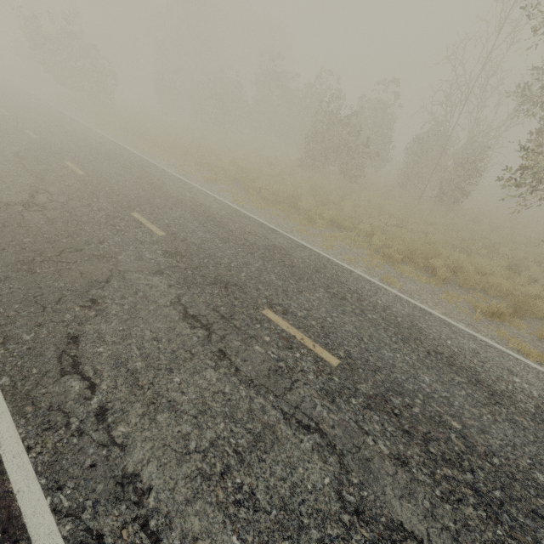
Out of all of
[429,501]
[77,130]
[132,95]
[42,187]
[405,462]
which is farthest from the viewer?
[132,95]

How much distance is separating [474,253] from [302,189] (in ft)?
26.6

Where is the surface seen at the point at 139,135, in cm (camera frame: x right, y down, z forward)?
(-832, -859, 1712)

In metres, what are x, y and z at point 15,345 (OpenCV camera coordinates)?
(-3.44, 0.99, 3.65)

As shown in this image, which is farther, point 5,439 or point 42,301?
point 42,301

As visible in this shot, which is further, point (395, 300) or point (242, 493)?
point (395, 300)

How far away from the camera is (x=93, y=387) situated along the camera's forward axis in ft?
11.1

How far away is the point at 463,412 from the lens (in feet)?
13.6

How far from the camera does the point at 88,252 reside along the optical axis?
5605 millimetres

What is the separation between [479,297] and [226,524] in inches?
354

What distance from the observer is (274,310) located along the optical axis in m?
5.25

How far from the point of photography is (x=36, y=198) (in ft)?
23.3

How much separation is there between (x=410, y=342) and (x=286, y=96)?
1158 inches

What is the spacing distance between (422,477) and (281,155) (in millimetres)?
21973

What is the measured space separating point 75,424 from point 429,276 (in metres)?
9.49

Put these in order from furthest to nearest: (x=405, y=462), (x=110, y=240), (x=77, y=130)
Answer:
(x=77, y=130) > (x=110, y=240) > (x=405, y=462)

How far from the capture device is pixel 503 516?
3.06m

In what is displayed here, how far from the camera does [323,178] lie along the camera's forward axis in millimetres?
17719

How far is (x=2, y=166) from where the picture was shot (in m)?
8.44

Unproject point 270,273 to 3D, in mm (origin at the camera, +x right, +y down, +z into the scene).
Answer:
(-30, 30, 6410)

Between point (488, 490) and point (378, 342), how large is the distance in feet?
7.71

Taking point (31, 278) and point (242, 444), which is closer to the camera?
point (242, 444)
